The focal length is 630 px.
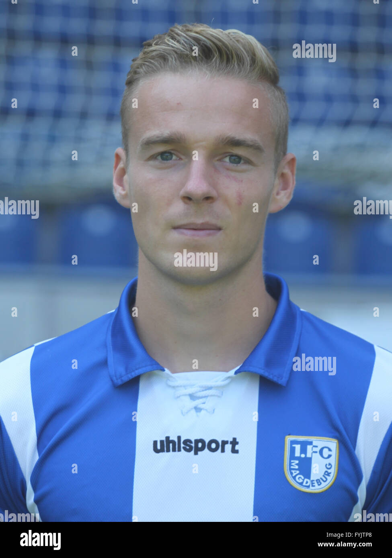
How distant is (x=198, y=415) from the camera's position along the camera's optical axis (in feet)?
4.31

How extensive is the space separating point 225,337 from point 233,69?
0.59m

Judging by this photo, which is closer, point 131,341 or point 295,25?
point 131,341

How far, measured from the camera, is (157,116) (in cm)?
133

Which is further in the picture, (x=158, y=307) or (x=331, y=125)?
(x=331, y=125)

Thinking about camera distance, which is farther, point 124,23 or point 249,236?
point 124,23

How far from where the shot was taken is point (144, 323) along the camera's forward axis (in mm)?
1436

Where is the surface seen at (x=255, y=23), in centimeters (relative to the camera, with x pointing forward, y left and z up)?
(407, -39, 166)

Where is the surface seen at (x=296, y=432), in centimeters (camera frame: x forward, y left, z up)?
(130, -21, -32)

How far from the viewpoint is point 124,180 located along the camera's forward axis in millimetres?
1453

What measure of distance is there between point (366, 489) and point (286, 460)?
0.58ft

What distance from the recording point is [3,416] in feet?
4.47

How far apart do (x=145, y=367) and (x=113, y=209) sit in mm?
2636

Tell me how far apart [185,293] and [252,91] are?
1.52 feet

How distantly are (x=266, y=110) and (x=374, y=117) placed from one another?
9.08 feet

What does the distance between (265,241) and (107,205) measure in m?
1.01

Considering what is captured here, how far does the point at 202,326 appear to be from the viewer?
1393mm

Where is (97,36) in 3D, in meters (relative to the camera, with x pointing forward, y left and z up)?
(4.11, 0.65, 1.59)

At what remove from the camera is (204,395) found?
133 centimetres

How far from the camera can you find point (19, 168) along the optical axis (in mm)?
3938

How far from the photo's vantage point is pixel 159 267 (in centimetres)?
134
